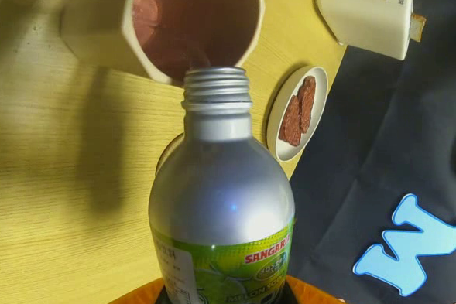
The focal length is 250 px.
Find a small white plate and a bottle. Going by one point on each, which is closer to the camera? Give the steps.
Small white plate: pixel (283, 152), depth ≈ 49.8 cm
Bottle: pixel (221, 207), depth ≈ 8.4 cm
Compare the depths: 8.4 < 49.8
Closer: bottle
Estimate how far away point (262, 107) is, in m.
0.386
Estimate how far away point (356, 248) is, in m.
0.683
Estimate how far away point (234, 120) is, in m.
0.090
